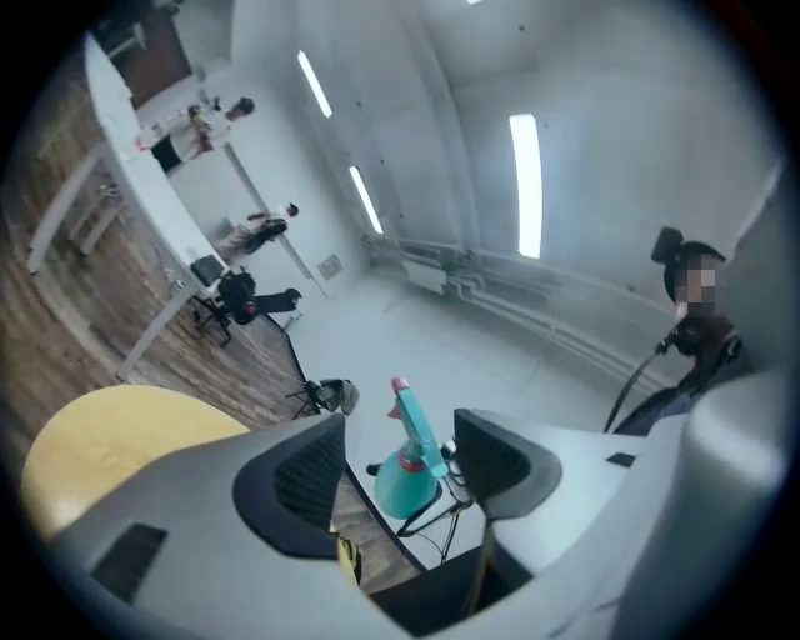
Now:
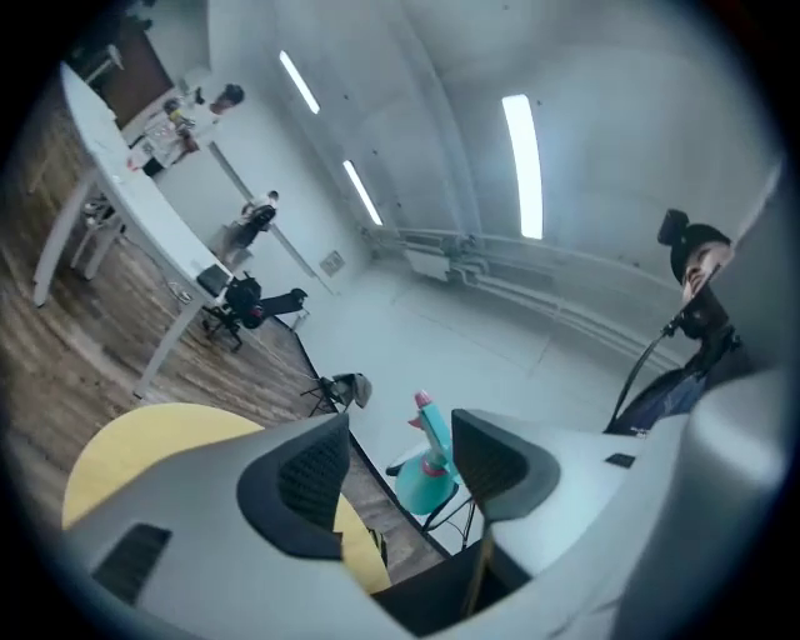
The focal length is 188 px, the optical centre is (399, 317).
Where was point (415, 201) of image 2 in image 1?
[417, 213]
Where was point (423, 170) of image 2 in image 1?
[427, 183]
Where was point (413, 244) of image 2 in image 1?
[411, 255]
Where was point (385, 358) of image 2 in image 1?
[375, 366]
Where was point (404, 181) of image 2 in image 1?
[408, 193]
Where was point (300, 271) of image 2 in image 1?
[298, 273]
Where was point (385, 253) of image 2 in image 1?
[384, 261]
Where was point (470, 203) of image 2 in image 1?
[471, 218]
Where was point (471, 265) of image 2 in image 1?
[468, 280]
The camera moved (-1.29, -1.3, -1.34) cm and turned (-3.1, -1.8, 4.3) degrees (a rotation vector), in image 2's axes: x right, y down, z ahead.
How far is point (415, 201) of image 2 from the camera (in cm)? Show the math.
Same point in image 1: (417, 213)
Lens distortion: too large to triangulate
Depth ≈ 352.2 cm
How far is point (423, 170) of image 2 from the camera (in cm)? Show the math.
Same point in image 1: (427, 183)
Lens distortion: too large to triangulate
Depth ≈ 282.2 cm
